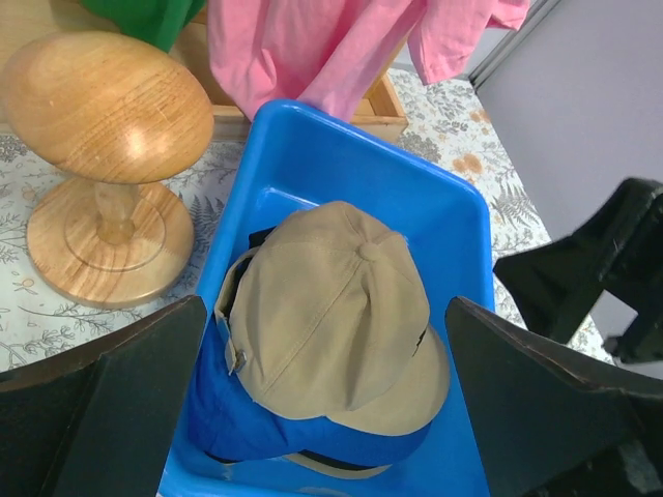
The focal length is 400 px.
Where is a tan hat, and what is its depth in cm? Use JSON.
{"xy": [332, 280], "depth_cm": 29.4}
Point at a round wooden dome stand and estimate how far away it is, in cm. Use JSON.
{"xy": [104, 114], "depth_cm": 23.0}
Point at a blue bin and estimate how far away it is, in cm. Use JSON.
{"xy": [414, 176], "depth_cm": 51.1}
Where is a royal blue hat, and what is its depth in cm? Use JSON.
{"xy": [259, 425], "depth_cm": 33.5}
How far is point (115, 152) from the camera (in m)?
0.233
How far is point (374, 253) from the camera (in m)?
0.302
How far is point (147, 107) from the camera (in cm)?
24.3
